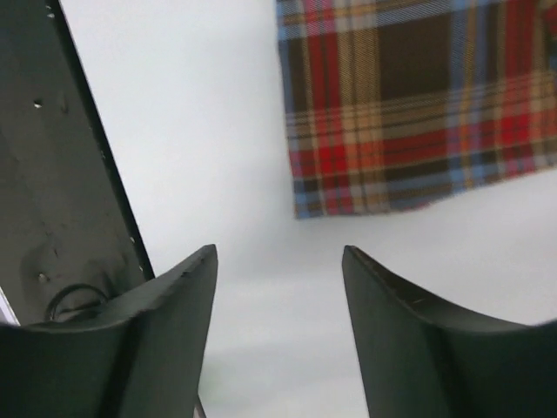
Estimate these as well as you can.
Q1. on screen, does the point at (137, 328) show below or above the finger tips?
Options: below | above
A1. below

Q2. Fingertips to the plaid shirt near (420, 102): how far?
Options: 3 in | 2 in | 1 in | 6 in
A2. 6 in

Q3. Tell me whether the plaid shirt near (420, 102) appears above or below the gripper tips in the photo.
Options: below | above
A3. above

